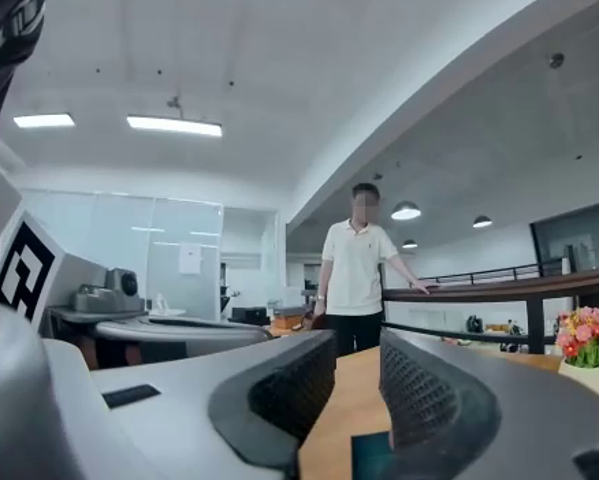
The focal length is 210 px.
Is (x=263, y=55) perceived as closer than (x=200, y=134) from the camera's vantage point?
Yes

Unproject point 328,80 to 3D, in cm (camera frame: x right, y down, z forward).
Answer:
(30.0, -225.4, 243.9)

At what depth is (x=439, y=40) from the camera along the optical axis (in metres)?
0.769

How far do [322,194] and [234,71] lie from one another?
2.168m

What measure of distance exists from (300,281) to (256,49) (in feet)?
19.063

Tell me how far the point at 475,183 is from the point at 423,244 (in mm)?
3195

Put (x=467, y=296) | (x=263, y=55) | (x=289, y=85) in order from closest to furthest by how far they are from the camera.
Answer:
1. (x=467, y=296)
2. (x=263, y=55)
3. (x=289, y=85)

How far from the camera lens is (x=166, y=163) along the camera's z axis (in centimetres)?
355.3

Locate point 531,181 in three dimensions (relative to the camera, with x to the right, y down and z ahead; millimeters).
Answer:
(5682, -1446, 2968)

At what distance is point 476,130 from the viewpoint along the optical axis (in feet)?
7.777

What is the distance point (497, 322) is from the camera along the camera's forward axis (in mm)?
4263

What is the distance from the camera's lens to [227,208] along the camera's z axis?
375.7 cm

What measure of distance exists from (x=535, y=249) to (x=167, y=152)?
8727 mm

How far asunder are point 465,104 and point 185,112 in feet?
14.750

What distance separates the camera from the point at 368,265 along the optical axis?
1319mm

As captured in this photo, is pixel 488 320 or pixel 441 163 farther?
pixel 488 320

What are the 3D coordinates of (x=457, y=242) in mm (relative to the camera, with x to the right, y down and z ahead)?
(5207, 165, 5577)

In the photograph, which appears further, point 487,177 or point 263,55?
point 487,177

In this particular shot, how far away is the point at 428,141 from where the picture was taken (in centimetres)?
289.3

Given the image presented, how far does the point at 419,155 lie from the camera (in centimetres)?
327.5

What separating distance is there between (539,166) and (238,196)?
22.375ft

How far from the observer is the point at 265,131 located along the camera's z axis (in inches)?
140.15

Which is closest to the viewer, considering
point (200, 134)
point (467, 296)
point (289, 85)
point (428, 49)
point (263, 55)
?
point (467, 296)
